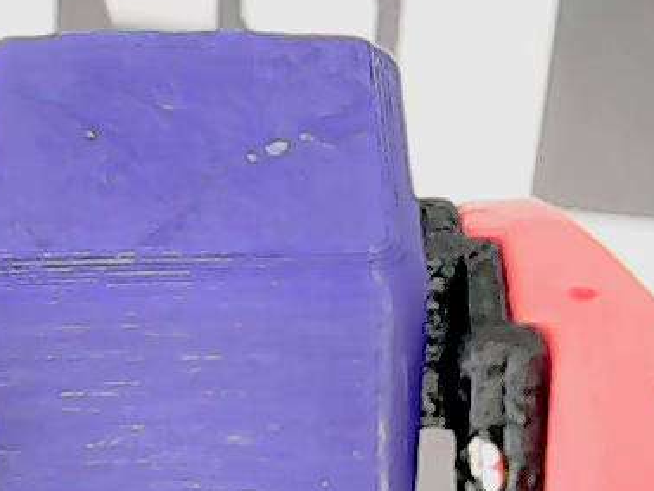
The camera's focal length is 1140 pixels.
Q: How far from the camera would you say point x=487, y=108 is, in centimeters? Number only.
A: 10.5
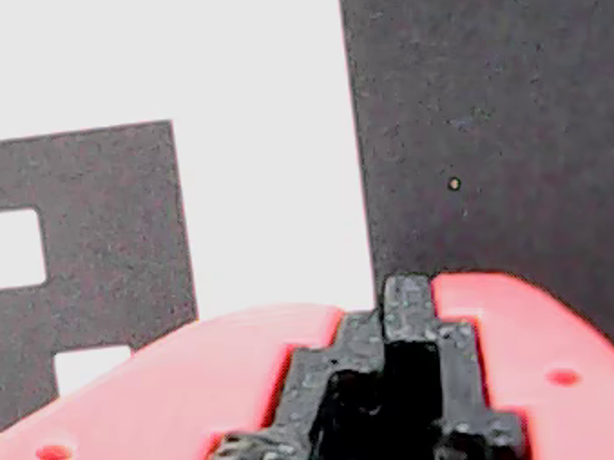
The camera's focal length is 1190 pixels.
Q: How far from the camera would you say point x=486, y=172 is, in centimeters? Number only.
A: 8.1
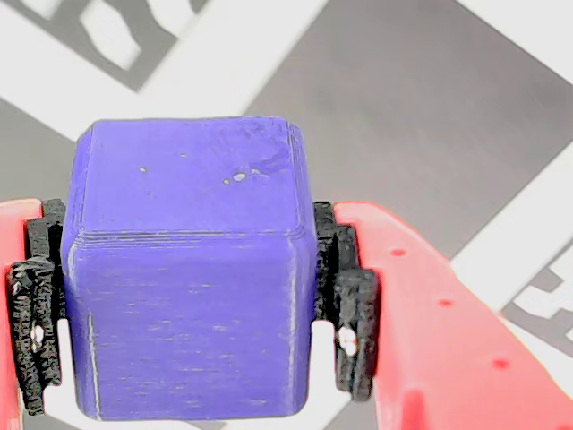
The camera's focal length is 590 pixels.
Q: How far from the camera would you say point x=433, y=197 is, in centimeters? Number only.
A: 12.2
